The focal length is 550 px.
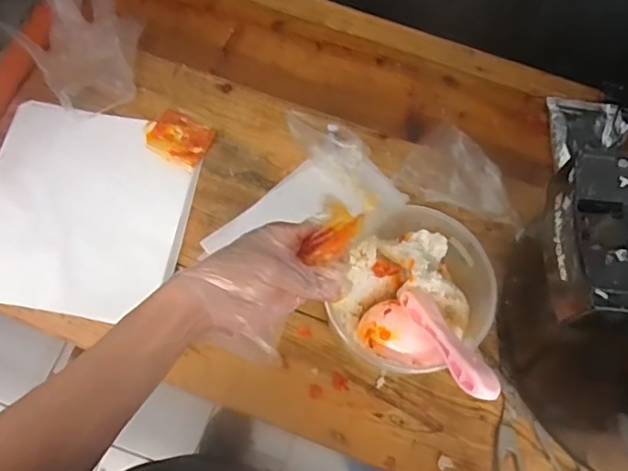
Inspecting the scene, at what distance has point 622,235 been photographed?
370 millimetres

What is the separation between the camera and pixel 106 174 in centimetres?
72.4

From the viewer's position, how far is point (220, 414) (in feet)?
4.28

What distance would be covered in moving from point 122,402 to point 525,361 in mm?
452

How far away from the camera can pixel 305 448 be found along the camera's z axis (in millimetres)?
1289

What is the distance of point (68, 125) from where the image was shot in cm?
73.6

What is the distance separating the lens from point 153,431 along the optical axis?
4.043 feet

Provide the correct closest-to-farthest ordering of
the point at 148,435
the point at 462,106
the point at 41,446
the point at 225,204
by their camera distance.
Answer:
the point at 41,446
the point at 225,204
the point at 462,106
the point at 148,435

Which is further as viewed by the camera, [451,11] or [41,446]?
[451,11]

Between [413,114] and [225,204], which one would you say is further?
[413,114]

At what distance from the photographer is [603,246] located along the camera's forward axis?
366 mm

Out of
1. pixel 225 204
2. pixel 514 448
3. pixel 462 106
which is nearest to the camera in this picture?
pixel 514 448

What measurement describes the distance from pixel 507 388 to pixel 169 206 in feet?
1.56

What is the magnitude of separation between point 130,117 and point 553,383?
64.0 centimetres

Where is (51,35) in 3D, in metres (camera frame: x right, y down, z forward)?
(-0.367, -0.280, 0.771)

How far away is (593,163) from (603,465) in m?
0.40

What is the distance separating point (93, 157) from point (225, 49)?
0.830 ft

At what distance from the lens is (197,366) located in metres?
0.64

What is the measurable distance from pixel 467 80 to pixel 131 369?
0.62 m

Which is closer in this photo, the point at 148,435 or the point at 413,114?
the point at 413,114

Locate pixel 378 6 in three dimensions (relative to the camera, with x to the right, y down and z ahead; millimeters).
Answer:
(92, -326, 775)

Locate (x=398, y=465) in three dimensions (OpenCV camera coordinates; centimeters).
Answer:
(9.4, 25.5, 60.3)

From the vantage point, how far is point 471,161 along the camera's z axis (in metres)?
0.72
